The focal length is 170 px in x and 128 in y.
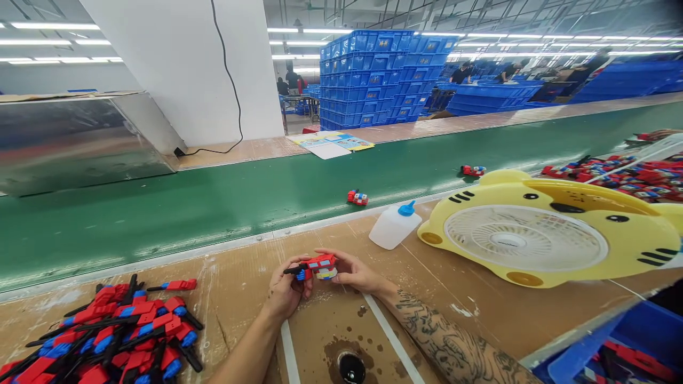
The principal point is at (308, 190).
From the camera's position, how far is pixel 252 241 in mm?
465

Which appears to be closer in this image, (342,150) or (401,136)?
(342,150)

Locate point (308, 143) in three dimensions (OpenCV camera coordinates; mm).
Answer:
(-2, -403, 1079)

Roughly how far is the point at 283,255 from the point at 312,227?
127 mm

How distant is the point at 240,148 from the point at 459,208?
1.115m

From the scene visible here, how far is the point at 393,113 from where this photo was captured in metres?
1.437

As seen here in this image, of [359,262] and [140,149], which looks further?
[140,149]

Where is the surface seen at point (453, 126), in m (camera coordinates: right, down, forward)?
(1.165, -0.683, 1.340)

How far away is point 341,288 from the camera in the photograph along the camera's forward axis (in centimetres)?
35.5

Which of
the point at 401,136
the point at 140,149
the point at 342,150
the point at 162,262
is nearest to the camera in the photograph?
the point at 162,262

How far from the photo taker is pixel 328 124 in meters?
1.600

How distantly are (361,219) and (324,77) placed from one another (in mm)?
1663

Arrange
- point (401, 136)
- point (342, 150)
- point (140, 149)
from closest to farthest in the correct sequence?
point (140, 149), point (342, 150), point (401, 136)

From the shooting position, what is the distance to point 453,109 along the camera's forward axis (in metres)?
2.057

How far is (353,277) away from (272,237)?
255 millimetres

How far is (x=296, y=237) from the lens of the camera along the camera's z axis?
47.2 centimetres

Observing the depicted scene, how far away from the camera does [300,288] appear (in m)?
0.343

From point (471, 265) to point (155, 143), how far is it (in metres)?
1.226

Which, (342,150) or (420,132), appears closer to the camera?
(342,150)

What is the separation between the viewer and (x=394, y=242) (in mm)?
408

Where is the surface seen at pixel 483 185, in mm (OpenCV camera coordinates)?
(317, -14, 303)

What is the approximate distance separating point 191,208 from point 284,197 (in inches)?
16.74

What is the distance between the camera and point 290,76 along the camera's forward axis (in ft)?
16.770
